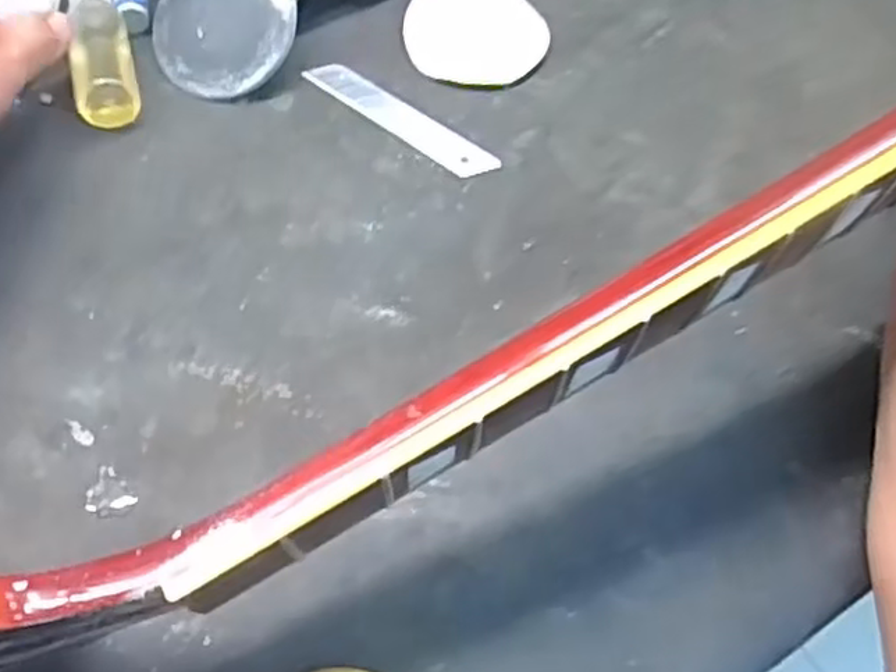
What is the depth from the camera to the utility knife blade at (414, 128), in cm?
42.3
